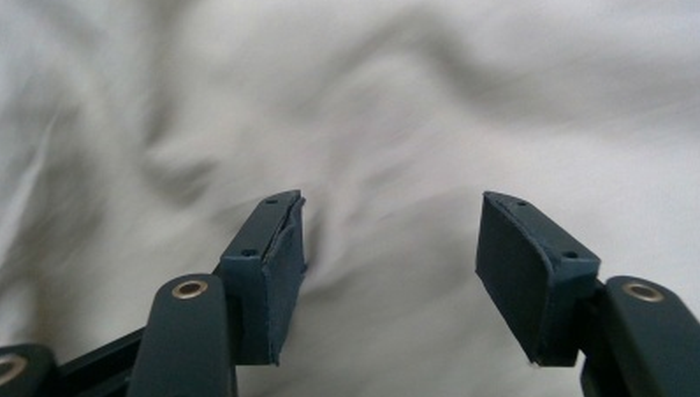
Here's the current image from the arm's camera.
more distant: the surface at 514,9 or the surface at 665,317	surface at 514,9
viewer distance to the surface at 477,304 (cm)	14.9
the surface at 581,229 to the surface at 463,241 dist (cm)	4.6
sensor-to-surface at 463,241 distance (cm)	15.3
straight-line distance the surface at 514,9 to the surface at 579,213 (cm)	8.6
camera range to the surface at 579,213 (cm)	14.9
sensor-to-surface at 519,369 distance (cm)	14.5
